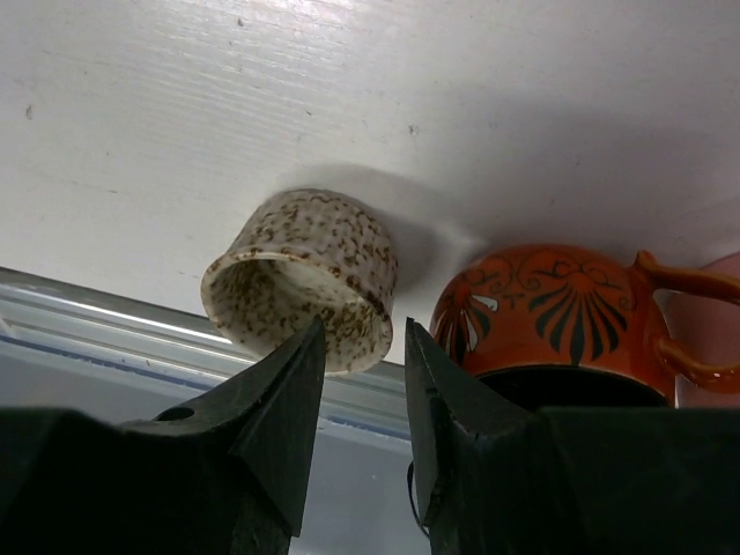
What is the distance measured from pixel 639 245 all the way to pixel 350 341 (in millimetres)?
116

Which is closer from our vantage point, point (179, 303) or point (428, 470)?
point (428, 470)

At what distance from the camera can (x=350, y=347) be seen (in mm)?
189

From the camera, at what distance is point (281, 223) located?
156 millimetres

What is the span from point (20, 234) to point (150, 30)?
0.15 meters

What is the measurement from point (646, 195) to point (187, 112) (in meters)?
0.16

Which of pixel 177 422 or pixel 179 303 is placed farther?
pixel 179 303

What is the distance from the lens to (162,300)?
0.24 metres

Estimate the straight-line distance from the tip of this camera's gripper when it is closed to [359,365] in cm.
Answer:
3.7

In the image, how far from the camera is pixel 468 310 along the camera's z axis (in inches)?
5.81

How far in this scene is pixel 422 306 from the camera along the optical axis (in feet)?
0.68

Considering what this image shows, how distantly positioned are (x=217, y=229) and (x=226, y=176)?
0.100ft

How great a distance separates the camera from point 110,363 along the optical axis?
30.9 cm

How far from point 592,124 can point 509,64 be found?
3.1cm

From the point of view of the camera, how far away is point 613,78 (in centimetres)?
12.4

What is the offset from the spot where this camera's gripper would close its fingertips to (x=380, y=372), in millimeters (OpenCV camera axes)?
(7, 36, 106)

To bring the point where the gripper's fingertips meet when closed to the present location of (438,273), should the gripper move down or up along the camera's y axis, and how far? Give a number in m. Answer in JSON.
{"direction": "up", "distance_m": 0.019}

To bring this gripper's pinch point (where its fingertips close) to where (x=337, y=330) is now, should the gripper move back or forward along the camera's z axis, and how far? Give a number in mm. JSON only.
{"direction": "forward", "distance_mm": 51}

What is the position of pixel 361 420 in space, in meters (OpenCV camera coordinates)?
(-0.012, 0.096, 0.299)

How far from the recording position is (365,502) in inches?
16.18

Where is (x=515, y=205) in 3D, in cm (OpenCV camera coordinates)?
(4.8, -2.4, 16.0)

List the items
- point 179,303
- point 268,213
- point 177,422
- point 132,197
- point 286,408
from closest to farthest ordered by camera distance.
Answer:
point 177,422, point 286,408, point 268,213, point 132,197, point 179,303

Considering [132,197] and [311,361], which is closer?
[311,361]

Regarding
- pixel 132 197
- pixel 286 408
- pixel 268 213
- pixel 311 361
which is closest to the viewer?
pixel 286 408

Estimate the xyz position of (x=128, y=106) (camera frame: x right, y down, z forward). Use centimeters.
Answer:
(-8.9, -6.0, 16.0)

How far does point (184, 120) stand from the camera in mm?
160

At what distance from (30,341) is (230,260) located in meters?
0.25
